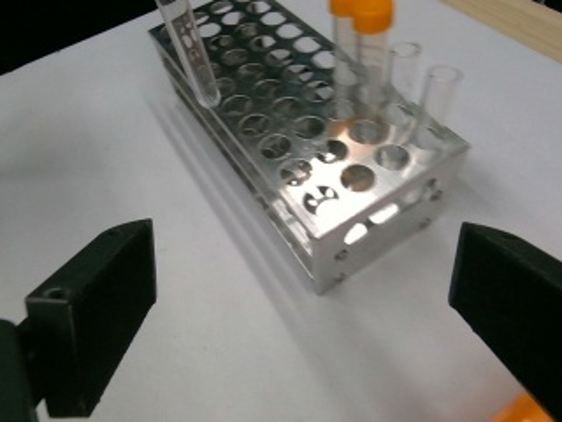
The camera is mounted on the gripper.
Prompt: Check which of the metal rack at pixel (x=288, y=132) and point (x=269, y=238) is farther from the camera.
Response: From the camera's viewpoint, the farther of the metal rack at pixel (x=288, y=132) and point (x=269, y=238) is point (x=269, y=238).

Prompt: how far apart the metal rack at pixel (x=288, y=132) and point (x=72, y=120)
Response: A straight line from the metal rack at pixel (x=288, y=132) to point (x=72, y=120) would be 26.2 cm long.

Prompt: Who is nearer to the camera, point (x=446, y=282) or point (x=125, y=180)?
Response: Of point (x=446, y=282) and point (x=125, y=180), the camera is closer to point (x=446, y=282).

